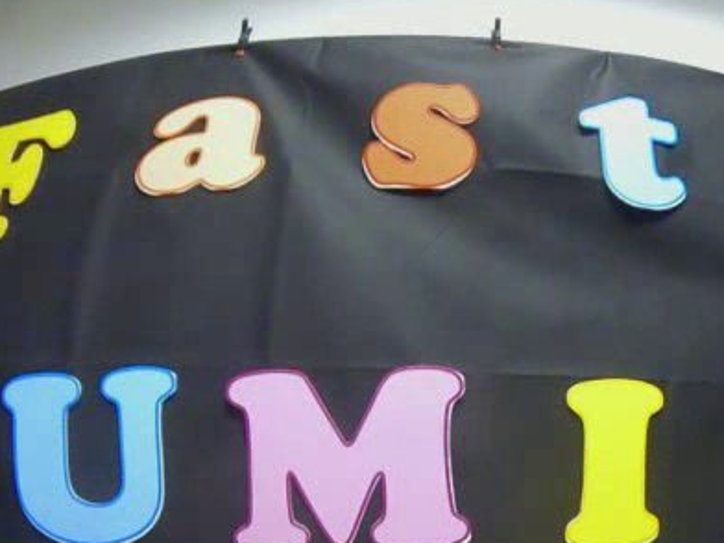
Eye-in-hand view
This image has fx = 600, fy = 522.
**Question:** Identify whichever of the point at [301, 497] and the point at [486, 4] lies farther from the camera.
**Answer:** As for the point at [301, 497] and the point at [486, 4], the farther away is the point at [486, 4].

**Question:** Identify whichever of the point at [549, 462] and the point at [78, 222] lies farther from the camera.
**Answer:** As for the point at [549, 462] and the point at [78, 222], the farther away is the point at [78, 222].

**Question:** Identify whichever of the point at [272, 204] and the point at [508, 423] lies farther from the camera.
**Answer:** As for the point at [272, 204] and the point at [508, 423], the farther away is the point at [272, 204].

**Question:** Please report the distance between the lens and the point at [180, 359]. Report lengths in centimetres.
**Answer:** Seen from the camera, the point at [180, 359] lies at a depth of 90.1 cm.

**Question:** how far away is the point at [180, 359] from the point at [549, 462]
Report lengths in centimetres.
**Answer:** Between the point at [549, 462] and the point at [180, 359], the distance is 59.4 cm.

